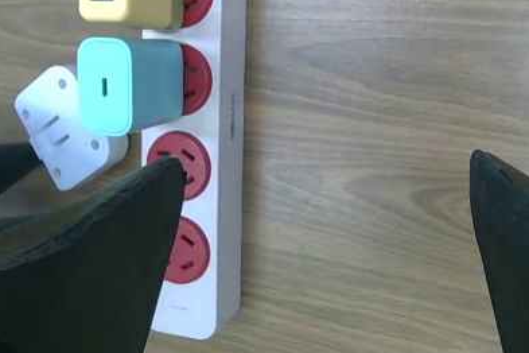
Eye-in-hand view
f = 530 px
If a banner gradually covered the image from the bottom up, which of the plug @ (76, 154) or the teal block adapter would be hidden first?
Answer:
the plug
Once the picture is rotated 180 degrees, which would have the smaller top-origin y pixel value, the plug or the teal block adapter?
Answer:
the plug
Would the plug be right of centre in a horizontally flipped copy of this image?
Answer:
yes
